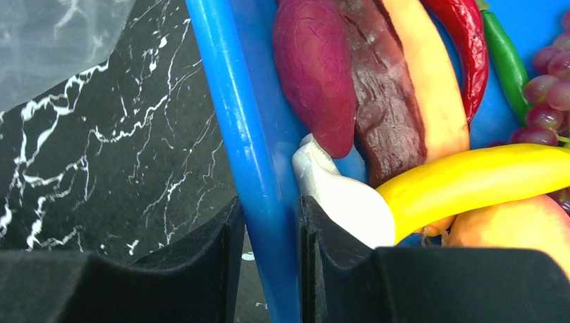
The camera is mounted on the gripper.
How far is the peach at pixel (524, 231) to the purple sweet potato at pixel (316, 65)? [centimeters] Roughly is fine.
15 centimeters
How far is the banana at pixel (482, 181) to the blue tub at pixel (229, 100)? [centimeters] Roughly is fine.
15 centimeters
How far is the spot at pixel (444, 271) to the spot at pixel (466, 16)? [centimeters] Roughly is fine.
22 centimeters
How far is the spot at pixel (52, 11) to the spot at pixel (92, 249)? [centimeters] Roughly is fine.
22 centimeters
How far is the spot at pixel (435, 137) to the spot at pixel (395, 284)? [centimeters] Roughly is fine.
19 centimeters
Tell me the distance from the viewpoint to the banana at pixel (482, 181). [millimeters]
170 millimeters
